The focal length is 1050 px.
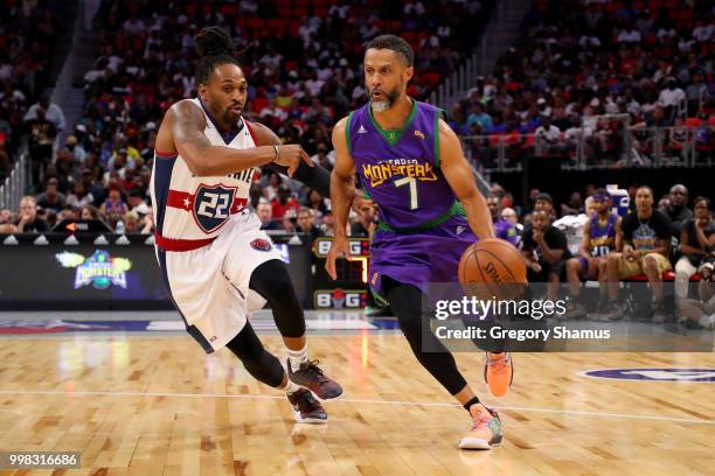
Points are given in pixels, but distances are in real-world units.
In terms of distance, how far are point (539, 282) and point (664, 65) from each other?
32.5 feet

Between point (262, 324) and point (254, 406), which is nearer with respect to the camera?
point (254, 406)

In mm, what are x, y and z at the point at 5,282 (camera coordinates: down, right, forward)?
(600, -4699, 14016)

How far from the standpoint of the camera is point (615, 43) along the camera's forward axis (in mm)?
23047

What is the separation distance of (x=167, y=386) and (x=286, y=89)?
15805 mm

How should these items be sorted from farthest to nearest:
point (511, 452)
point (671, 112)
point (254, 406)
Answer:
1. point (671, 112)
2. point (254, 406)
3. point (511, 452)

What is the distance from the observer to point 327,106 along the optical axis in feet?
72.1

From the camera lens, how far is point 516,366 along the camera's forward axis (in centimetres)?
870

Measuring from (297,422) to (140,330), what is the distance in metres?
6.40

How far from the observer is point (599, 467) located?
4684 mm

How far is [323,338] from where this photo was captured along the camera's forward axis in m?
11.3

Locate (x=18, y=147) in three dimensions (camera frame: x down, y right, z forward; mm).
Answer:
(-1775, -6652, 20594)

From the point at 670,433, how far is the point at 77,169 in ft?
49.9

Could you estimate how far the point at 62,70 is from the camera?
23.5 metres

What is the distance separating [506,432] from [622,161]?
1139 centimetres

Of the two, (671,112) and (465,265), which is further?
(671,112)

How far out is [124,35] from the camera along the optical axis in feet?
79.6

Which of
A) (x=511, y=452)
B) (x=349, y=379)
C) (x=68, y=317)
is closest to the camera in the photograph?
(x=511, y=452)

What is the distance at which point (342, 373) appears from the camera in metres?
8.28

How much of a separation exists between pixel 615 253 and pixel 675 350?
7.99 feet

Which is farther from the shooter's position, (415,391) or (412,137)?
(415,391)

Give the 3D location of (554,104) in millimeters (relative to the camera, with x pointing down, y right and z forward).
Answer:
(-2540, 3738, 19953)

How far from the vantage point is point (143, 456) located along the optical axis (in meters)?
5.05
